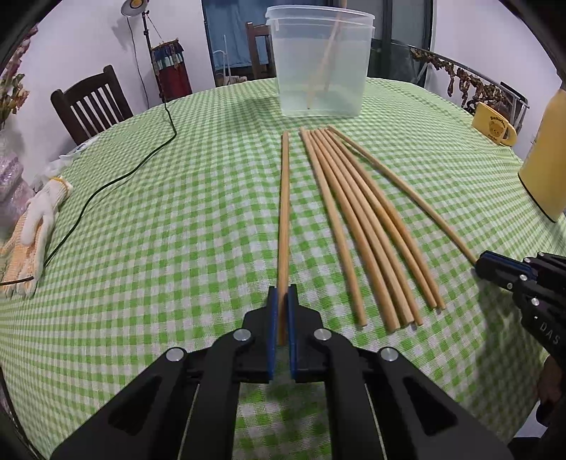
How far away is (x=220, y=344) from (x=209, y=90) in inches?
24.04

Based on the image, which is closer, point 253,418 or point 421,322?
point 253,418

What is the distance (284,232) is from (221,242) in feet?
0.154

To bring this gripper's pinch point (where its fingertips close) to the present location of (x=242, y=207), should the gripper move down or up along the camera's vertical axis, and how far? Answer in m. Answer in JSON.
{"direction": "up", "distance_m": 0.061}

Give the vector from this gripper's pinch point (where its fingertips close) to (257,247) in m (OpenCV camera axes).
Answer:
(-0.016, -0.029, 0.022)

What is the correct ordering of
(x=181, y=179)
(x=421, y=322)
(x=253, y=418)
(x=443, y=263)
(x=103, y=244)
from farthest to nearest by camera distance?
(x=181, y=179) → (x=103, y=244) → (x=443, y=263) → (x=421, y=322) → (x=253, y=418)

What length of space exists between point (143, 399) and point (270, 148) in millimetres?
245

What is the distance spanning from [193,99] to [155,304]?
0.493 m

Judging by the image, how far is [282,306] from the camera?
125mm

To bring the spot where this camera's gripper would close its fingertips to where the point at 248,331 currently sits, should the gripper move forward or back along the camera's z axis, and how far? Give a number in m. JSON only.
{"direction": "back", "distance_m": 0.052}

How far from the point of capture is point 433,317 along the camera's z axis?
0.366 ft

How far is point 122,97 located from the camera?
608mm

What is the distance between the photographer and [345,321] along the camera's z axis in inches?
4.63

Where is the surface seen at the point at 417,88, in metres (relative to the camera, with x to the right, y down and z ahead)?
(0.453, -0.496, 0.481)

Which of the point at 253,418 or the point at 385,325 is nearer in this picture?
the point at 253,418

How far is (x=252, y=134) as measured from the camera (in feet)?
0.847

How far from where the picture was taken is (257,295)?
0.432ft

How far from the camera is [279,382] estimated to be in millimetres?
99

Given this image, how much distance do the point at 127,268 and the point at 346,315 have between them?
0.558ft

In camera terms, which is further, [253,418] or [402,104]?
[402,104]

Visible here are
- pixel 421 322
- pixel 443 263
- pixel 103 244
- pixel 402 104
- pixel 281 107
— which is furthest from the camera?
pixel 402 104

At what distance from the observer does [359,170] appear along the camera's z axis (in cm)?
19.8

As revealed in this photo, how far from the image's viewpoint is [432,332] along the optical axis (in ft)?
0.347

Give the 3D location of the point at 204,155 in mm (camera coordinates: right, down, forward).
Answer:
(-90, -100, 236)

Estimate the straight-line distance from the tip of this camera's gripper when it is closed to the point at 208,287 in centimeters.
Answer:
4.8

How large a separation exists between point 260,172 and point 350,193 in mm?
88

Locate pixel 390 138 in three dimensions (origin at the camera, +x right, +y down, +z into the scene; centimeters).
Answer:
(15.0, -13.7, 24.6)
